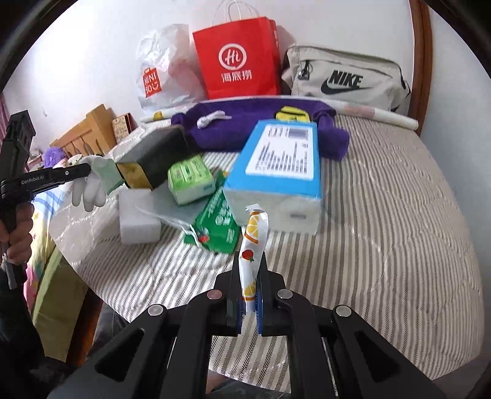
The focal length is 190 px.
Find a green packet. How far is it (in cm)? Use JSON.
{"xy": [218, 224], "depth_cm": 20.8}
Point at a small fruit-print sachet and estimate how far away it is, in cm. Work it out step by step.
Location: (253, 245)
Opposite edges: (238, 256), (260, 260)
Size in pixels = √((260 - 238)² + (260 - 256)²) = 22 px
Physical size ≈ 1.2 cm
Distance = focal length × physical size / size in pixels = 190 × 1.2 / 22 = 10.4 cm
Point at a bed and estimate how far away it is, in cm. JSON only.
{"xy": [384, 230], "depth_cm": 17.7}
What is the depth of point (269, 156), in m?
0.190
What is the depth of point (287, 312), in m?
0.072
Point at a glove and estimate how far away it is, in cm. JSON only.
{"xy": [92, 184], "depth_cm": 18.5}
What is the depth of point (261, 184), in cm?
16.4
